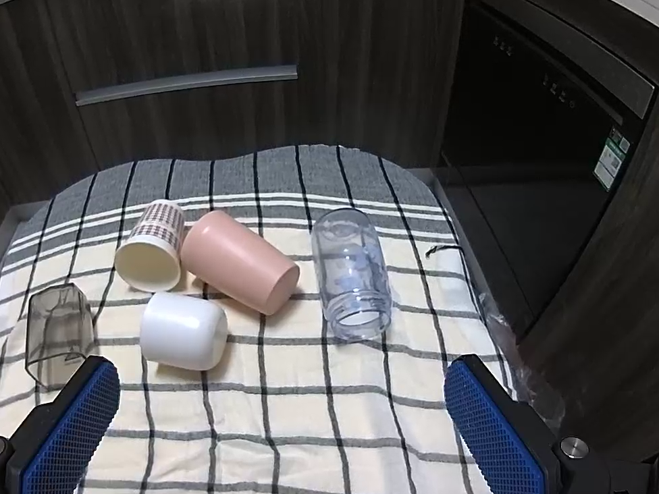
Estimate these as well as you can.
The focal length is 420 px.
**Question:** From the white cup at <183, 332>, in which camera directions and by how much does the pink cup at <225, 252> lie? Left/right, up/down, forward/back please.
**Answer:** Right 2.9cm, up 6.7cm, forward 5.8cm.

**Question:** The dishwasher doesn't move. Which way, right or left, does the white cup at <183, 332> need to travel in the image to reach it?
**Answer:** Right.

**Question:** In the photo, compared with the white cup at <183, 332>, is the dishwasher down or up?
**Answer:** Up.

**Question:** Taking the dishwasher as the reference, is the white cup at <183, 332> farther or closer from the camera's point of view?
**Answer:** Closer.

**Question:** Can you confirm whether the pink cup at <225, 252> is narrower than 14cm? Answer yes or no.
**Answer:** Yes.

